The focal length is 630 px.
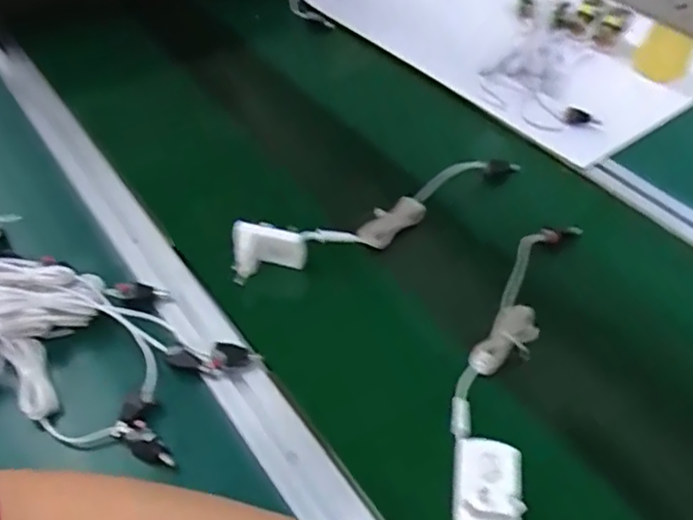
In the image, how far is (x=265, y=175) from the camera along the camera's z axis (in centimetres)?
103.0

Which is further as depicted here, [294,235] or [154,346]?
[294,235]

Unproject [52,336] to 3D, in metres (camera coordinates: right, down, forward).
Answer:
(-0.238, 0.062, 0.509)

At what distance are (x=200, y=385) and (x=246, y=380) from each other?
36 mm

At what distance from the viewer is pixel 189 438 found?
20.21 inches

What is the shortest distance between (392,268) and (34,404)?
0.32 meters

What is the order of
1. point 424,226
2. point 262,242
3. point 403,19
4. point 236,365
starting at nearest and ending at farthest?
1. point 236,365
2. point 262,242
3. point 424,226
4. point 403,19

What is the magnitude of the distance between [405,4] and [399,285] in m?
0.58

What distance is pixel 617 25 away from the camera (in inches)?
33.42

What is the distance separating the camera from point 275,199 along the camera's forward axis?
1080 millimetres

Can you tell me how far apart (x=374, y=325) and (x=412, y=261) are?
7.3 centimetres

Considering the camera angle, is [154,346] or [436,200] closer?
[154,346]

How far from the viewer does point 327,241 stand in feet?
1.84

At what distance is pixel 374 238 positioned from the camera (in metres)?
0.58

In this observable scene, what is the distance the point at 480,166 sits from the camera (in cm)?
65.2

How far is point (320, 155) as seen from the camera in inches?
40.98

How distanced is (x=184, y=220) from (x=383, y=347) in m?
0.51

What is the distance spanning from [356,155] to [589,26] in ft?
1.32

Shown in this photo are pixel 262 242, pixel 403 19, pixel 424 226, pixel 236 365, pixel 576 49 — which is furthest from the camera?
pixel 403 19

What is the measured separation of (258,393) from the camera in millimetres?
483

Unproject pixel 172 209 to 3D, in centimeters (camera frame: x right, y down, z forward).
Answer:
(-27.6, -8.0, 100.1)

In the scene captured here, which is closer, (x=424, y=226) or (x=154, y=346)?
(x=154, y=346)

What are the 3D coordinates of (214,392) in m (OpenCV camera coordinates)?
(-0.102, 0.103, 0.487)
